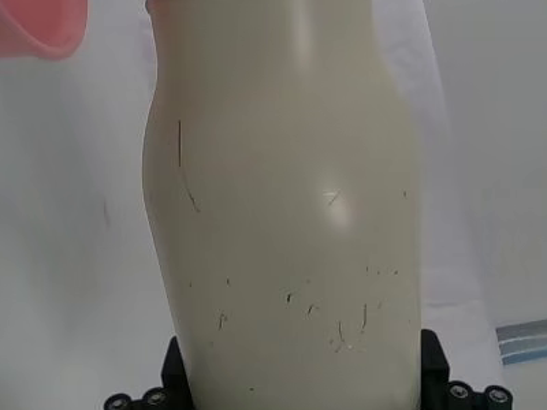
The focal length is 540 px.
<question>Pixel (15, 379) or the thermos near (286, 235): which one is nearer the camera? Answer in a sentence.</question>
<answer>Comparing pixel (15, 379) with the thermos near (286, 235), the nearer to the camera is the thermos near (286, 235).</answer>
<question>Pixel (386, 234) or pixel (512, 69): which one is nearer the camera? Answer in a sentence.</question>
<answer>Comparing pixel (386, 234) with pixel (512, 69), the nearer to the camera is pixel (386, 234).</answer>
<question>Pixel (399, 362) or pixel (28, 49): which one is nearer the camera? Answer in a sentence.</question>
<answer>Comparing pixel (399, 362) with pixel (28, 49), the nearer to the camera is pixel (28, 49).</answer>
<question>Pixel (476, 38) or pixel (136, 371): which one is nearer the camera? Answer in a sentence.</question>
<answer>Comparing pixel (476, 38) with pixel (136, 371), the nearer to the camera is pixel (136, 371).</answer>
